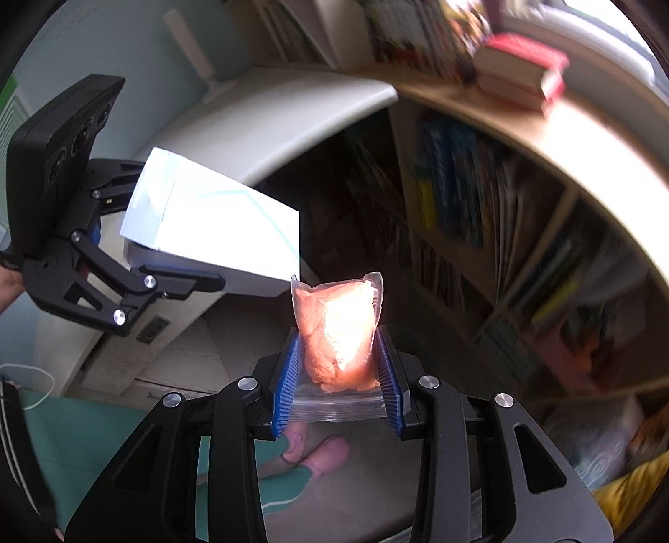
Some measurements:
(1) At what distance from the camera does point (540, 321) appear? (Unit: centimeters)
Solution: 35.5 centimeters
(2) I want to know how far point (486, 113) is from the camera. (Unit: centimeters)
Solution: 22.5 centimeters
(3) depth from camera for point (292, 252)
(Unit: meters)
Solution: 0.189 meters
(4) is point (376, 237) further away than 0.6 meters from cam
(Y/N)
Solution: Y
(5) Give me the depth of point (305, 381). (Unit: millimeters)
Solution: 116 millimeters
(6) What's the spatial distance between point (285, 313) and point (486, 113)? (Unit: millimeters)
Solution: 961 millimeters
